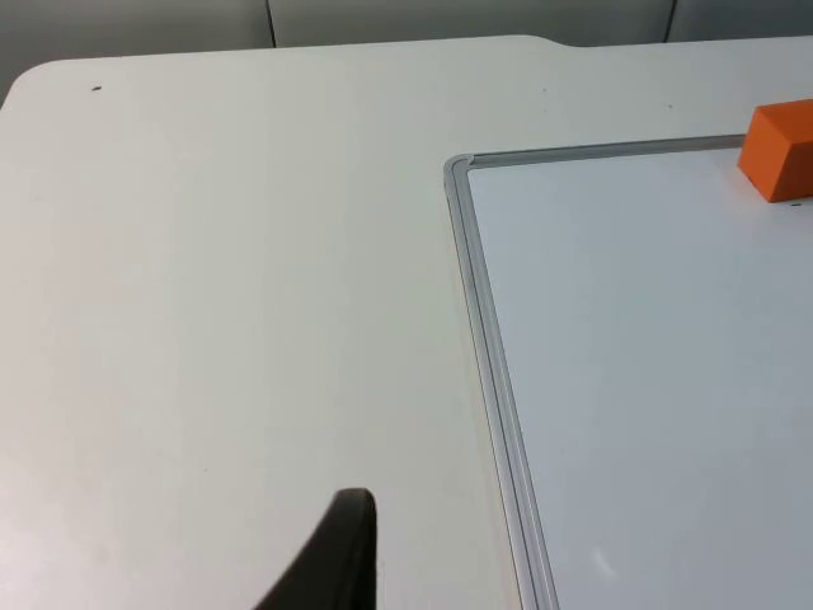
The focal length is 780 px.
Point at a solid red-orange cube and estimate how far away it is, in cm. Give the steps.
Pixel: (778, 149)
Edge pixels: (775, 104), (775, 201)
Size in pixels = 201 - 104 = 97 px
Actual size: about 6.7 cm
Depth = focal length * actual size / size in pixels = 780 * 6.7 / 97 = 53.9 cm
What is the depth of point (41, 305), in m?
0.523
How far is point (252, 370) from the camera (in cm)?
48.2
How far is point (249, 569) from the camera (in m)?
0.398
